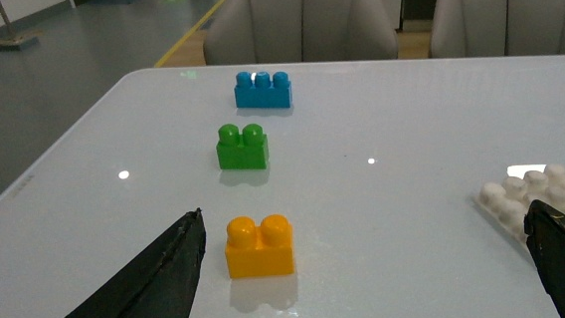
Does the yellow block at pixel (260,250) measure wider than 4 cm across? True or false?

true

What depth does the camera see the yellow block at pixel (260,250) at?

37.4 cm

